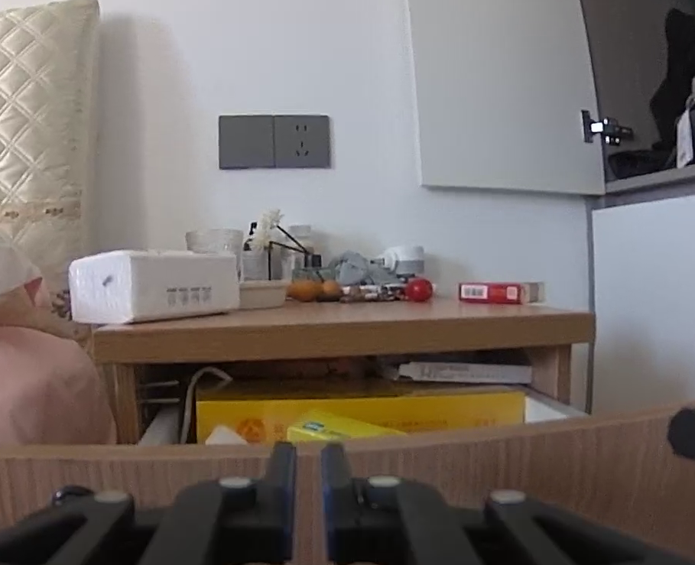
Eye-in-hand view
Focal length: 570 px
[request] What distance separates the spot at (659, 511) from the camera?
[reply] Around 225 millimeters
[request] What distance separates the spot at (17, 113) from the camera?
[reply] Around 653 millimeters
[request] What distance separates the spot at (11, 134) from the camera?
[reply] Around 649 millimeters
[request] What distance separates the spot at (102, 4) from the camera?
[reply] Around 798 millimeters
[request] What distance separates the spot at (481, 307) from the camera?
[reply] Around 539 millimeters
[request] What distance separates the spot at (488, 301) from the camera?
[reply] Around 602 millimeters
